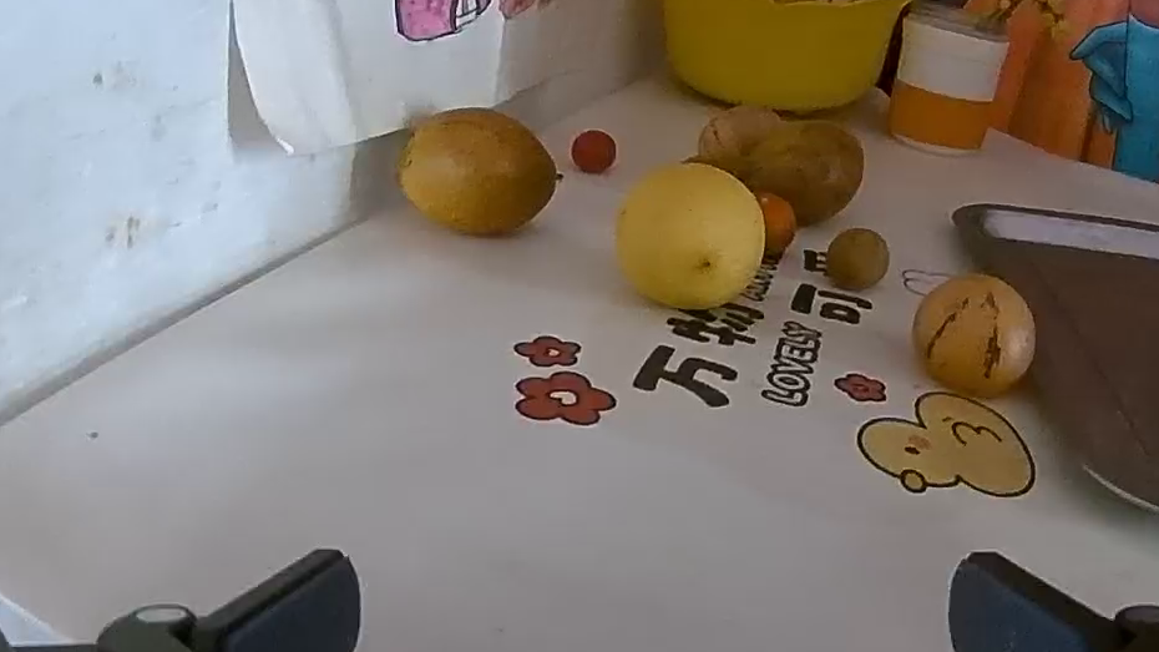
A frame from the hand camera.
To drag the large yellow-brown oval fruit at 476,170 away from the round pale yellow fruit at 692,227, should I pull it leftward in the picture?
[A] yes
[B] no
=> [A]
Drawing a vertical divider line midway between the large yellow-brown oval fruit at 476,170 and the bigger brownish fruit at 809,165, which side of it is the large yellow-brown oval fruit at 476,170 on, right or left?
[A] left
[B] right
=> [A]
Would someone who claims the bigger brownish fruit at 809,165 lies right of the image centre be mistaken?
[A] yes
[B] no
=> [B]
